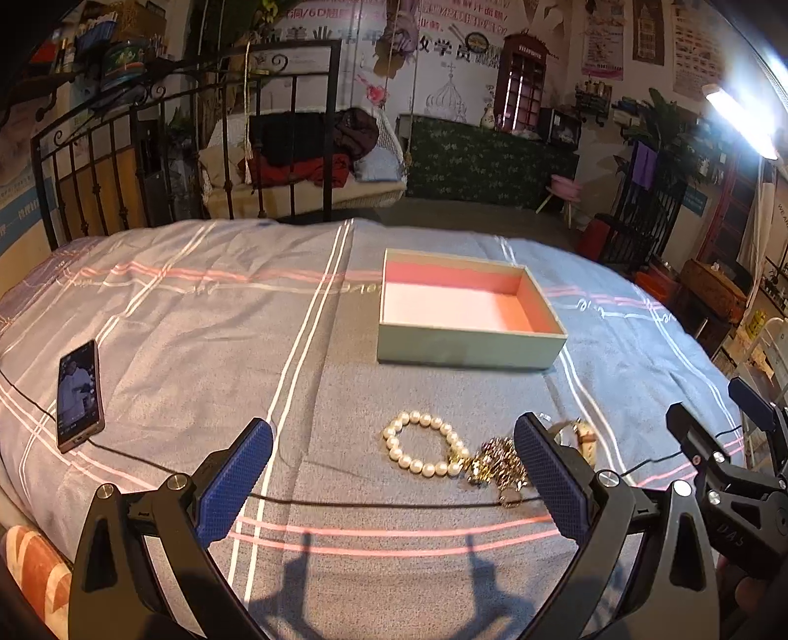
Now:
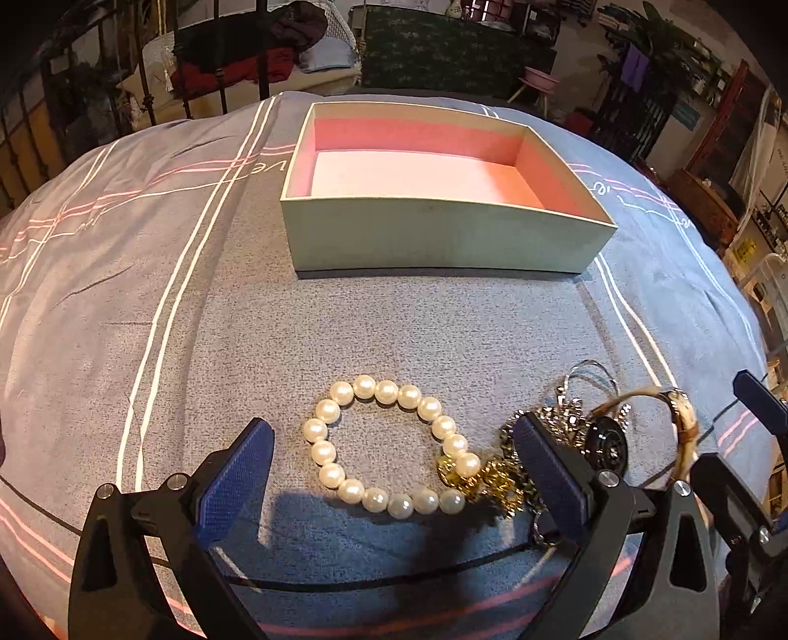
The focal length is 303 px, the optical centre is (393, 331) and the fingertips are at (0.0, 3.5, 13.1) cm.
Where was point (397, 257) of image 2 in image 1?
[435, 357]
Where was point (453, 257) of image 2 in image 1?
[466, 359]
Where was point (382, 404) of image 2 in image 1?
[422, 425]
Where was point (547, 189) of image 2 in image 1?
[533, 314]
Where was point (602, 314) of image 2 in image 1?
[559, 393]
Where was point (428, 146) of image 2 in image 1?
[460, 284]
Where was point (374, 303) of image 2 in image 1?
[420, 380]
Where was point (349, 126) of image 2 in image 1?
[409, 268]
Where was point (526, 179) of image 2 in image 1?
[522, 305]
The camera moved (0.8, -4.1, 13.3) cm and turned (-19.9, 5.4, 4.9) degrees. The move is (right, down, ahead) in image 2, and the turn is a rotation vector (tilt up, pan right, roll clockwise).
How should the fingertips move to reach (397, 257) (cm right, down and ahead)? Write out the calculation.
In image 1: (435, 357)
Lens distortion: small
Corrected for the turn = (435, 357) rotated by (19.9, -5.4, -4.9) degrees = (404, 248)
Disparity in y = 248 - 257 = -9 px, too small to triangulate
Depth by eye: about 15.9 cm
Right of the camera = (x - centre x) * depth / focal length = (397 - 393) * 15.9 / 303 = 0.2 cm
Down from the camera = (y - centre y) * depth / focal length = (257 - 331) * 15.9 / 303 = -3.9 cm
Offset = (right, down, depth) - fingertips = (0.2, -3.9, 15.9) - (0.0, 3.5, 13.1) = (0.2, -7.4, 2.8) cm
Between the fingers? no
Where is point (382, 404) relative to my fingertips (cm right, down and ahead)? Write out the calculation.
In image 1: (422, 425)
Lens distortion: small
Corrected for the turn = (422, 425) rotated by (19.9, -5.4, -4.9) degrees = (396, 315)
Disparity in y = 315 - 404 = -89 px
Pixels from centre = 315 - 331 = -16 px
Depth = (focal length * move down - pixels from centre * move ahead) / disparity = (303 * (-4.1) - (-16) * 13.3) / (-89) = (-1242.3 - (-212.8)) / (-89) = -1029.5 / (-89) = 11.6 cm
Right of the camera = (x - centre x) * depth / focal length = (382 - 393) * 11.6 / 303 = -0.4 cm
Down from the camera = (y - centre y) * depth / focal length = (404 - 331) * 11.6 / 303 = 2.8 cm
Offset = (right, down, depth) - fingertips = (-0.4, 2.8, 11.6) - (0.0, 3.5, 13.1) = (-0.4, -0.7, -1.5) cm
Between the fingers? maybe
